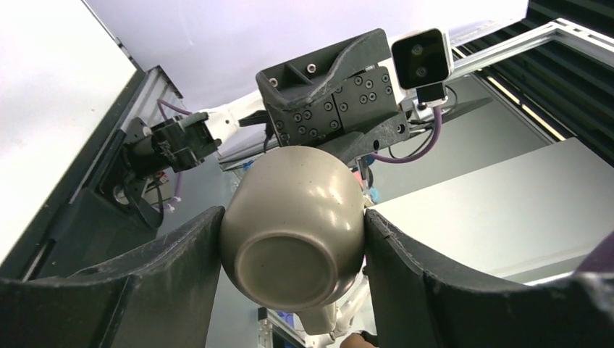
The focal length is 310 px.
The range from the camera to pixel (108,160) is 47.9 cm.
From the viewpoint of this photo, pixel (287,136) is 23.9 cm away.
The distance between the lens and pixel (38,119) is 39.4 cm.
The distance from the camera to pixel (250,312) comes out to 74.8 cm.
Measured from the camera, pixel (171,129) sits behind pixel (360,51) by 23.8 cm.
Pixel (394,259) has a depth from the camera of 9.3 cm.
Taking depth into account, pixel (250,312) and pixel (360,51) are 69.0 cm apart.
